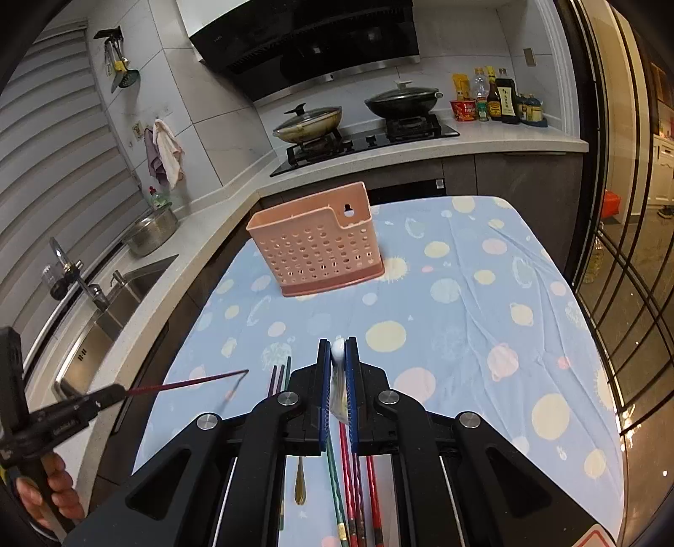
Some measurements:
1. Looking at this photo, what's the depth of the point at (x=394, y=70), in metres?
0.957 metres.
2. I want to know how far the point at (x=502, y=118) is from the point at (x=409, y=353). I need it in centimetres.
116.4 centimetres.
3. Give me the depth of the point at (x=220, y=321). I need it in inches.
18.1 inches.
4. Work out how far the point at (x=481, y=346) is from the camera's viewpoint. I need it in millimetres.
279 millimetres.
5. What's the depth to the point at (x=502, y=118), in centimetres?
82.3 centimetres.
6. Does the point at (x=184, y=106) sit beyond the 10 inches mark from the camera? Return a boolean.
True
